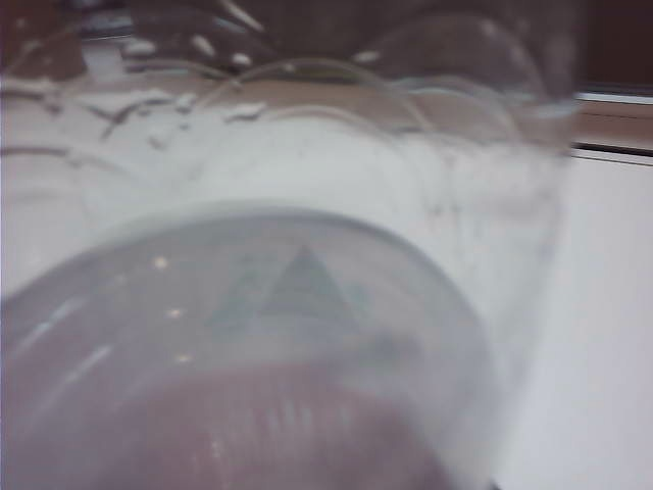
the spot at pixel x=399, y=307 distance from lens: 23.5cm
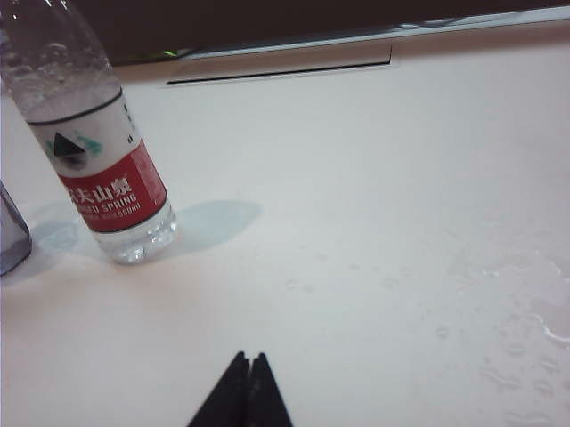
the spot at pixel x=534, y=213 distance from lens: 28.8cm
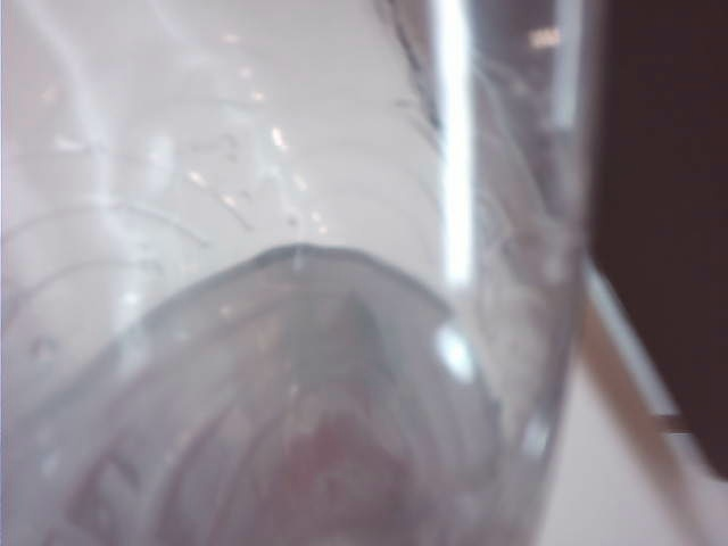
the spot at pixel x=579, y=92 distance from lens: 51.0cm
